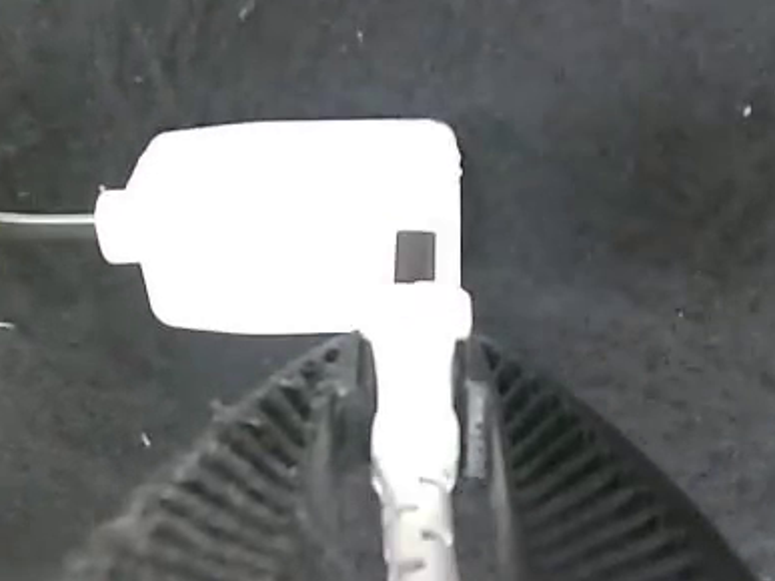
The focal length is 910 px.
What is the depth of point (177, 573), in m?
0.086
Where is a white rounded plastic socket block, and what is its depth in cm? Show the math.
Pixel: (263, 227)
Edge pixels: (97, 227), (459, 227)
Size in the image = 459 − 97 = 362 px
Real size ≈ 5.6 cm
Depth = focal length × real size / size in the image = 910 × 5.6 / 362 = 14.1 cm
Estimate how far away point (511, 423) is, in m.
0.112
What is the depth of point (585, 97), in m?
0.136
